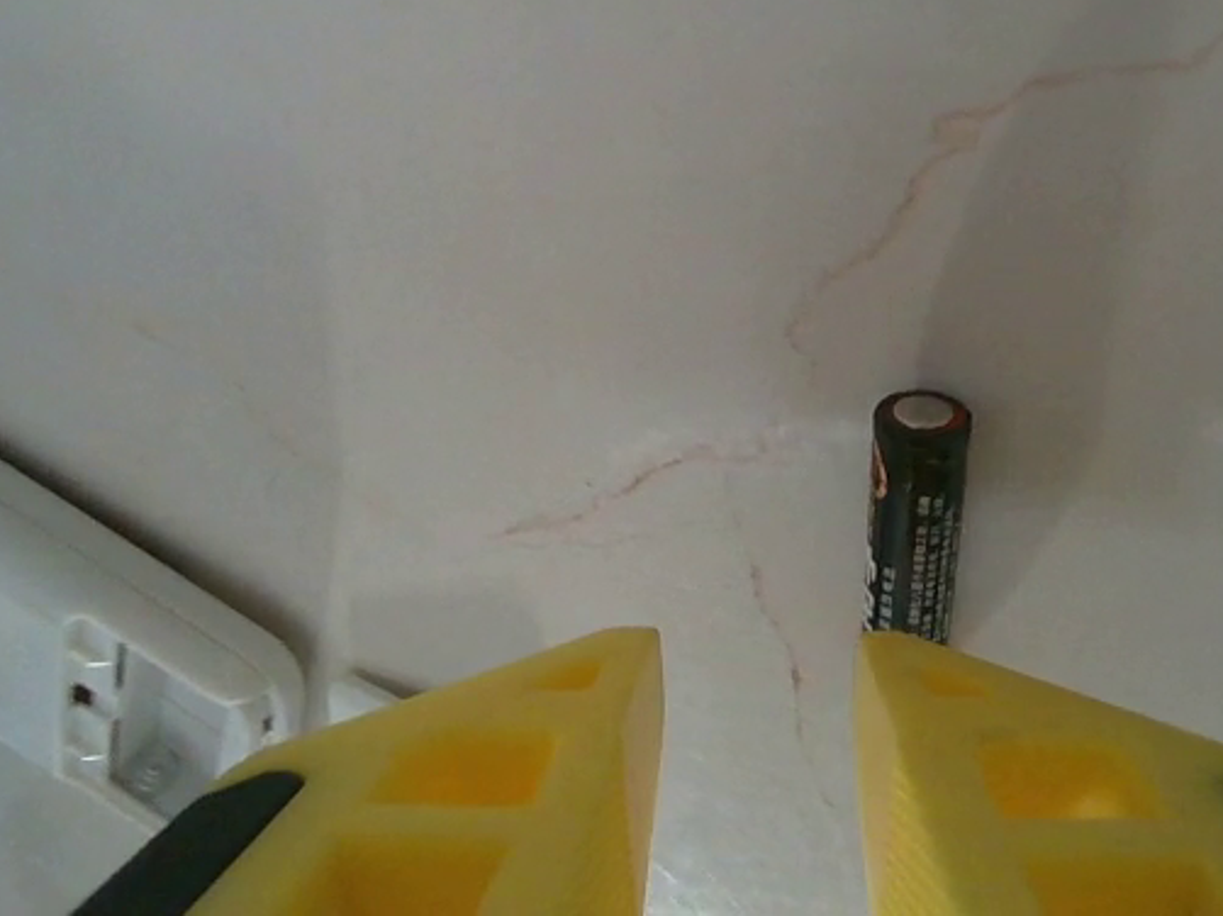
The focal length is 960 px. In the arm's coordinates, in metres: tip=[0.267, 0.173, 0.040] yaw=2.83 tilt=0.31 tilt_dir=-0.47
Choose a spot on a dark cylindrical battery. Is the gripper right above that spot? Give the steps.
Dark cylindrical battery: pixel (922, 515)
Where the gripper would land: (823, 527)
Offset right in the picture ~ 0.013 m
Offset up in the picture ~ 0.011 m
Picture right, in the arm's axes = (cos(yaw), sin(yaw)) = (cos(2.83), sin(2.83)) = (-0.952, 0.307)
Picture up, in the arm's axes = (-sin(yaw), cos(yaw)) = (-0.307, -0.952)
Move = offset right * picture right + offset up * picture up = 0.013 * (-0.952, 0.307) + 0.011 * (-0.307, -0.952) = (-0.016, -0.006) m
Goal = tip + move = (0.267, 0.173) + (-0.016, -0.006) = (0.251, 0.167) m
Length of the move = sqrt((-0.016)**2 + (-0.006)**2) = 0.017 m
Lined up (within 0.02 m)? 0.017 < 0.02, so yes
